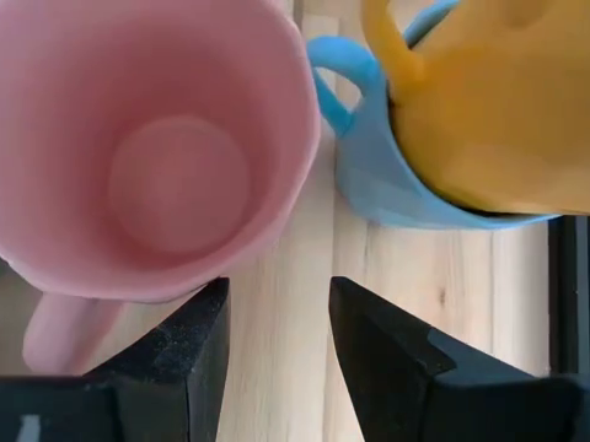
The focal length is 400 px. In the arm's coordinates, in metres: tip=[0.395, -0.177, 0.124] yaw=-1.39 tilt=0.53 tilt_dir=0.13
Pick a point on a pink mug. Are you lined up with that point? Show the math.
Pink mug: pixel (173, 165)
Going straight down, the gripper lands at: (257, 289)
Offset right in the image: about -0.042 m
Offset up in the image: about 0.058 m
Image right, in the arm's axes = (cos(yaw), sin(yaw)) = (cos(-1.39), sin(-1.39)) = (0.180, -0.984)
Image up, in the arm's axes = (-sin(yaw), cos(yaw)) = (0.984, 0.180)
Move = offset right * image right + offset up * image up = -0.042 * (0.180, -0.984) + 0.058 * (0.984, 0.180) = (0.050, 0.052) m
Goal = tip + move = (0.395, -0.177) + (0.050, 0.052) = (0.445, -0.125) m
Distance to move = sqrt(0.050^2 + 0.052^2) = 0.072 m
Lined up (within 0.02 m)? 0.072 >= 0.02, so no
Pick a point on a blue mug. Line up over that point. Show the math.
Blue mug: pixel (385, 190)
Going straight down, the gripper lands at: (257, 289)
Offset right in the image: about 0.049 m
Offset up in the image: about 0.042 m
Image right, in the arm's axes = (cos(yaw), sin(yaw)) = (cos(-1.39), sin(-1.39)) = (0.180, -0.984)
Image up, in the arm's axes = (-sin(yaw), cos(yaw)) = (0.984, 0.180)
Move = offset right * image right + offset up * image up = 0.049 * (0.180, -0.984) + 0.042 * (0.984, 0.180) = (0.050, -0.041) m
Goal = tip + move = (0.395, -0.177) + (0.050, -0.041) = (0.445, -0.218) m
Distance to move = sqrt(0.050^2 + (-0.041)^2) = 0.065 m
Lined up before moving (within 0.02 m)? 0.065 >= 0.02, so no
